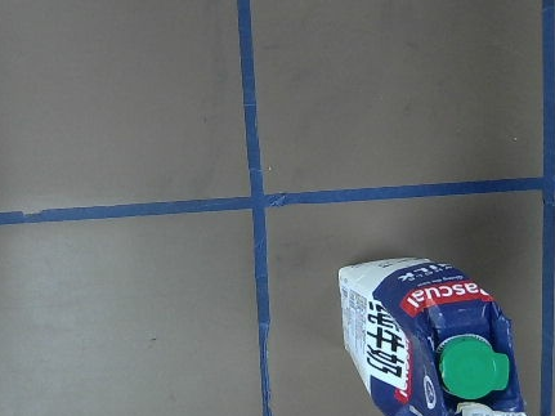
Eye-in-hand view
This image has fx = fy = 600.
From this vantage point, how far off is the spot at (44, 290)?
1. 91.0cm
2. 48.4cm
2.
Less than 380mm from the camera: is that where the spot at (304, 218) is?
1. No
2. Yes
1.
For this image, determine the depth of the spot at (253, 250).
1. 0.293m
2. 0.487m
2.
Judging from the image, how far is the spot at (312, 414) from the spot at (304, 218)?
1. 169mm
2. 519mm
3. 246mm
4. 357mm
1.
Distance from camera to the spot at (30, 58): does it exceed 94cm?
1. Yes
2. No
2.
